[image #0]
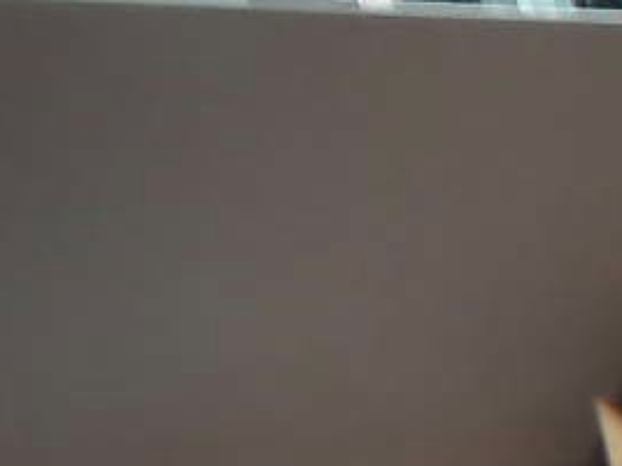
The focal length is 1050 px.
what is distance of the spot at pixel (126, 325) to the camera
About 721 mm.
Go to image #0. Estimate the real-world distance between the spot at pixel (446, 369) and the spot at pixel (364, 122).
About 181 mm.
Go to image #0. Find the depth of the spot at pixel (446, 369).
About 722 mm.
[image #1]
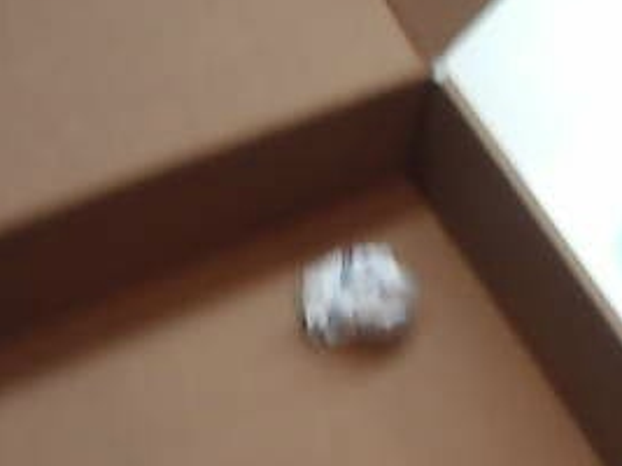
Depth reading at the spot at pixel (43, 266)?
About 339 mm.
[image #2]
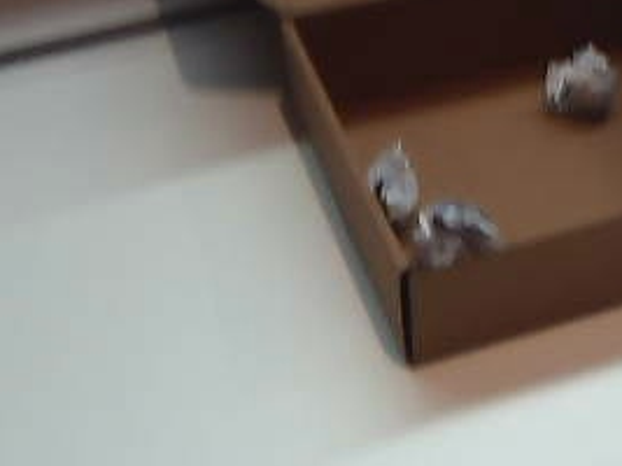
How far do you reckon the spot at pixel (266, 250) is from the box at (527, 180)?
About 140 mm.
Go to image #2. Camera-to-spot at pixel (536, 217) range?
About 530 mm.
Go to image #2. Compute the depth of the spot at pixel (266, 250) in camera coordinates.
About 533 mm.
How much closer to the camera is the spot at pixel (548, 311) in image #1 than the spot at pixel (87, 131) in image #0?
328 mm.
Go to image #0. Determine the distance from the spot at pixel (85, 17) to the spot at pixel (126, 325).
About 193 mm.
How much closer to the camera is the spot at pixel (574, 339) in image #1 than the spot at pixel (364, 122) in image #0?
323 mm.
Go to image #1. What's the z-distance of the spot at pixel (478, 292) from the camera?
About 384 mm.
